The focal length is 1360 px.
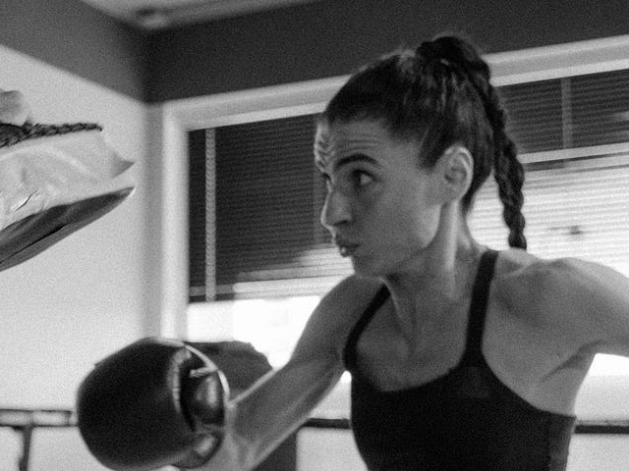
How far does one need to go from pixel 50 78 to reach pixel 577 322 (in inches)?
133

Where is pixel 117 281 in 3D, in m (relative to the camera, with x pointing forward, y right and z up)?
(5.47, -0.80, -0.19)

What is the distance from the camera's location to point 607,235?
196 inches

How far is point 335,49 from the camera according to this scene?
540 centimetres

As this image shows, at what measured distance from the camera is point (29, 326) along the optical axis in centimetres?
489

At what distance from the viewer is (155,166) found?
5.74m

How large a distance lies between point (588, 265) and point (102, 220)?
332 centimetres

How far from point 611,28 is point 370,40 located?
902mm

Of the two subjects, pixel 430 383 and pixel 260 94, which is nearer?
pixel 430 383

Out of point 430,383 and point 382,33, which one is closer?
point 430,383

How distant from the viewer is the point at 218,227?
225 inches

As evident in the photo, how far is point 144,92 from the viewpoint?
5.78 m

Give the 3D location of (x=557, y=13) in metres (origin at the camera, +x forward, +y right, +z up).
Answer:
(5.05, 0.87, 0.80)

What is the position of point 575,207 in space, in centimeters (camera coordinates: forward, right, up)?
(505, 93, 10)

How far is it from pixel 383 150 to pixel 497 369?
0.37m

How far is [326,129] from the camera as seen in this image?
220cm

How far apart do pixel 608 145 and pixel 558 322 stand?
9.98ft

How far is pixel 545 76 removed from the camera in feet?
16.9

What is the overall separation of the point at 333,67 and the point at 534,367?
135 inches

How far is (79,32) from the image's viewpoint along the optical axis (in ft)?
17.5
